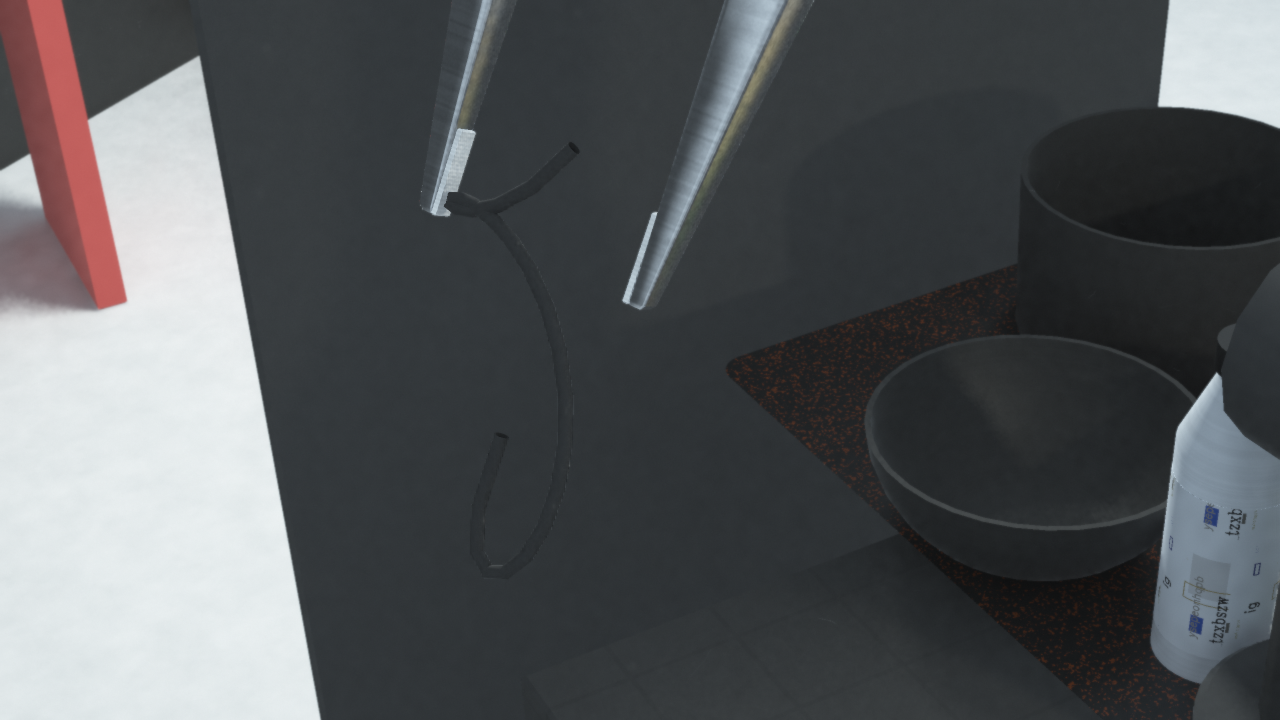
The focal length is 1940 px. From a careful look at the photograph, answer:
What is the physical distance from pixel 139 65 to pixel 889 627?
121.39 inches

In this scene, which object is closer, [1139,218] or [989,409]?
[989,409]

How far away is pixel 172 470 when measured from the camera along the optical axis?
2.649 m

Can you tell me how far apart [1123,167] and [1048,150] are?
6.3 centimetres

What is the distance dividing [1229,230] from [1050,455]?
0.247m

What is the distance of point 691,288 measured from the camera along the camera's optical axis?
1.279m

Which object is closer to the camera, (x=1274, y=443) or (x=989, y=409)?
(x=1274, y=443)

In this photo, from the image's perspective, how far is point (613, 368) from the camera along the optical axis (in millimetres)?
1280

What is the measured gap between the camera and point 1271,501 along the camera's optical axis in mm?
801

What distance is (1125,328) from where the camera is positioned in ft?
3.367

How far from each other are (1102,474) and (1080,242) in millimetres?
128

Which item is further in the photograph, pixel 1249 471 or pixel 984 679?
pixel 984 679

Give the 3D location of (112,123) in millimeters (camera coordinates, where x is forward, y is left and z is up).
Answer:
(3600, 981, 440)

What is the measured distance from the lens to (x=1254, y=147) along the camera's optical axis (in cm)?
111.3

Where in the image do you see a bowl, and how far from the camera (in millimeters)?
(1028, 452), 989 millimeters

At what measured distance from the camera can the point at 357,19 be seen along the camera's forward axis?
3.529 ft

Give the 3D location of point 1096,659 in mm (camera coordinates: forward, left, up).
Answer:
(873, -206, -135)

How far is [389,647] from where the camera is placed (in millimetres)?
1301
